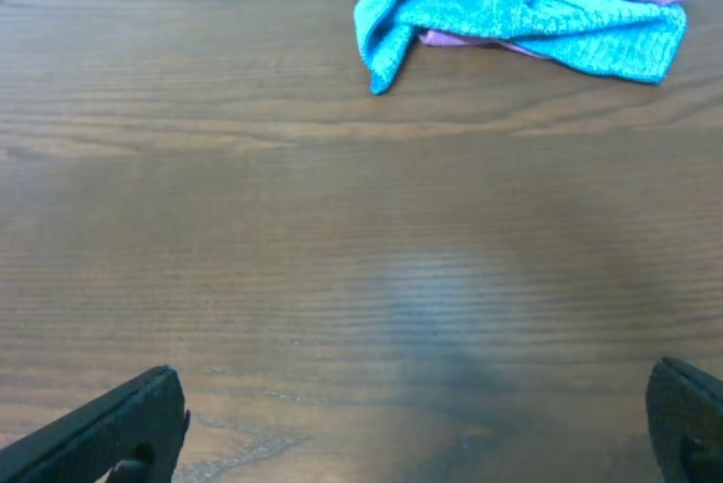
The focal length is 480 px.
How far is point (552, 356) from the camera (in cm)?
21.5
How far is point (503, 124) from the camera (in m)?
0.31
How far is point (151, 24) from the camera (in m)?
0.42
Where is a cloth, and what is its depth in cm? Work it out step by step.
Position in the image: (610, 36)
Opposite edges: (358, 35), (685, 21)
Span in pixels = √((685 - 358)² + (35 - 21)²) = 327 px
True span ≈ 22.9 cm
Depth = focal length · true span / span in pixels = 480 · 22.9 / 327 = 33.6 cm
